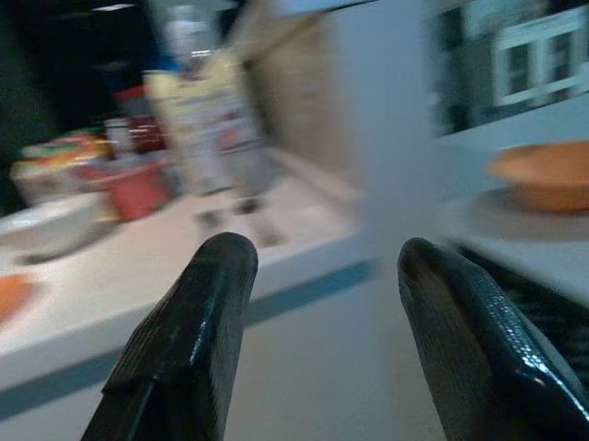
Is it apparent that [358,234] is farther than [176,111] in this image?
No

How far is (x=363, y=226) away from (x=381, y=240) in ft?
0.085

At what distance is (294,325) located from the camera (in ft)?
1.289

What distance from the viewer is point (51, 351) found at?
33.1cm

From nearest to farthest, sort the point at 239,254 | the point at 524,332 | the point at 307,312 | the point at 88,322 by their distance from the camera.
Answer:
the point at 524,332
the point at 239,254
the point at 88,322
the point at 307,312

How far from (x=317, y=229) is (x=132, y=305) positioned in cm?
19.3

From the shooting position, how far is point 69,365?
1.115 feet

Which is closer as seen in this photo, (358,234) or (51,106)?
(358,234)

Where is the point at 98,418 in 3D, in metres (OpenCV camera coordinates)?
(-0.029, 0.029, 0.056)

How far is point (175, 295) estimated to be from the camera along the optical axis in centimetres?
7.0

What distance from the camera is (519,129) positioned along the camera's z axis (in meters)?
0.865

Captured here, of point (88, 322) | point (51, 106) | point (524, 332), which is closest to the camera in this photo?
point (524, 332)

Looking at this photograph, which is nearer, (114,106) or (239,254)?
(239,254)

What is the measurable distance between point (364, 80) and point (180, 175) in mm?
464

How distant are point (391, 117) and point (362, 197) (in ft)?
0.254

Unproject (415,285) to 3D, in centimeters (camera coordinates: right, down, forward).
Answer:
(2.9, 1.5, 9.2)

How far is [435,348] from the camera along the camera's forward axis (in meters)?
0.081

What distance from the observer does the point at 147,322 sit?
0.067 meters

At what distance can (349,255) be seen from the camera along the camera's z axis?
374 millimetres

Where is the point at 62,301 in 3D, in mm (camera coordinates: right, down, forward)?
(-245, 84, 395)

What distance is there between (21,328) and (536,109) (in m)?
1.134

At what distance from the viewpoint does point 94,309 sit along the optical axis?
1.180ft

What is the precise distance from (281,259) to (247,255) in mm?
264
